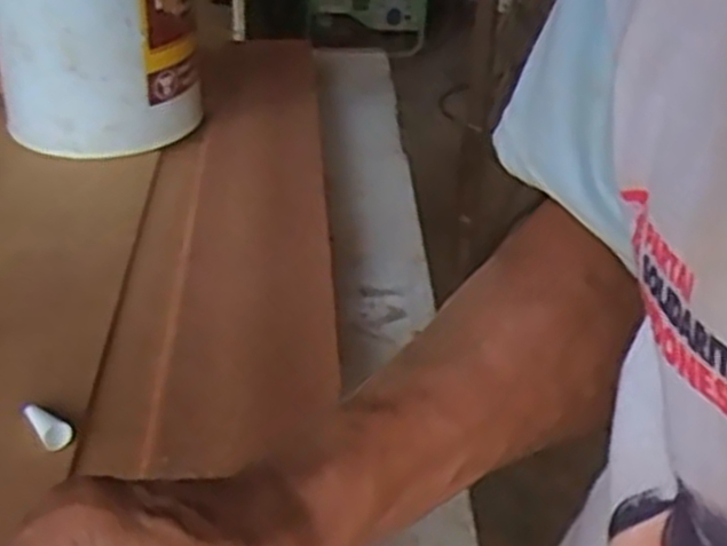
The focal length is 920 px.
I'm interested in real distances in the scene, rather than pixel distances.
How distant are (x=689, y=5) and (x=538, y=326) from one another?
16.8 cm

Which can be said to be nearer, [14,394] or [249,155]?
[14,394]

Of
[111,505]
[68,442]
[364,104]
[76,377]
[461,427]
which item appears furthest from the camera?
[364,104]

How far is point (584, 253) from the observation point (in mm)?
406

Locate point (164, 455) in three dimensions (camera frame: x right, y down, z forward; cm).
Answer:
(-9.8, 9.0, 45.0)

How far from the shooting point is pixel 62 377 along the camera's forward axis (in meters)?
0.51

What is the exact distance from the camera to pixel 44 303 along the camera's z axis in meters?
0.56

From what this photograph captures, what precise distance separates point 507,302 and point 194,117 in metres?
0.47

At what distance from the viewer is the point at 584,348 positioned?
1.307ft

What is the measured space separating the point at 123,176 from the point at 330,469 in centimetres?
46.2

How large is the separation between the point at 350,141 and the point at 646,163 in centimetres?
55.0

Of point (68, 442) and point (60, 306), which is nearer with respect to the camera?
point (68, 442)

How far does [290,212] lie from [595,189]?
327 mm

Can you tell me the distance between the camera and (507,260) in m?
0.42

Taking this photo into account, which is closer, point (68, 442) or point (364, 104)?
point (68, 442)

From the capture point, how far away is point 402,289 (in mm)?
655

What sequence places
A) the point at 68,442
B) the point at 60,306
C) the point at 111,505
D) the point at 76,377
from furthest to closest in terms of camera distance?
the point at 60,306 > the point at 76,377 > the point at 68,442 > the point at 111,505

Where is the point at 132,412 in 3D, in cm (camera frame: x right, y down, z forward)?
(-12.8, 7.7, 50.4)

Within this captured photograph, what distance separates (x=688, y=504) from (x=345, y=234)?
0.41 metres

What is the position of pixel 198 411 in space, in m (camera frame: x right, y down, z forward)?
(-0.086, 0.072, 0.479)

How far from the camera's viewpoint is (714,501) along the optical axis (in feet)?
0.96

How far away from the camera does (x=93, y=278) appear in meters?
0.60

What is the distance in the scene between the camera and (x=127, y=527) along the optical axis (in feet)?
0.91
